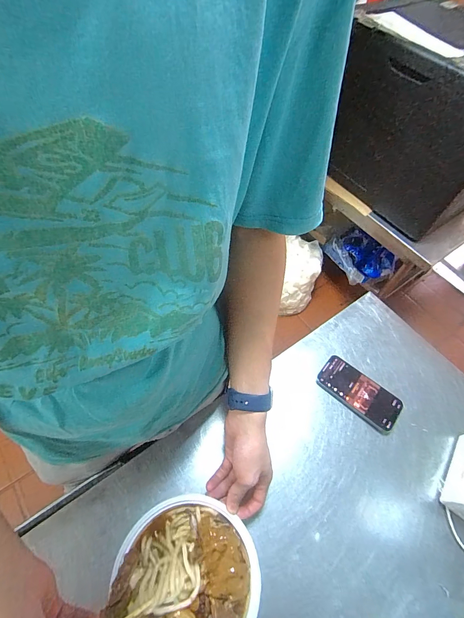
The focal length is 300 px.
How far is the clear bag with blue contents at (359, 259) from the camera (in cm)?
148.0
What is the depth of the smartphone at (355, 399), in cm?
53.8
